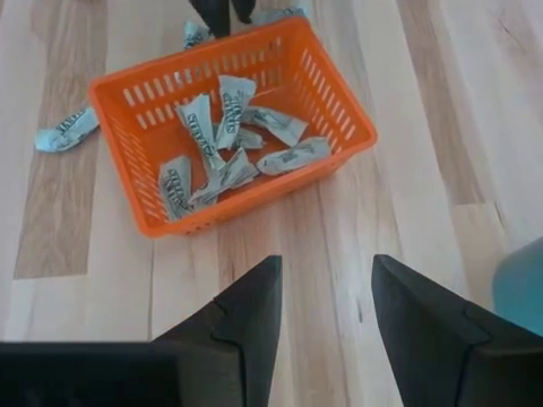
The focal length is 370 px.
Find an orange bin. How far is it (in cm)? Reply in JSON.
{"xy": [275, 54], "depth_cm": 27.3}
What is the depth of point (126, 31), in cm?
31.2
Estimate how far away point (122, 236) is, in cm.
25.2
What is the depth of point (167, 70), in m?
0.24
